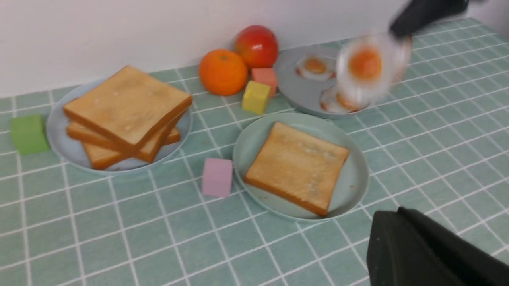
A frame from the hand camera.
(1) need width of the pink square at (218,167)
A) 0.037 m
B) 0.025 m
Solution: A) 0.037 m
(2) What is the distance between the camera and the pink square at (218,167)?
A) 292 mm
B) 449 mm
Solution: B) 449 mm
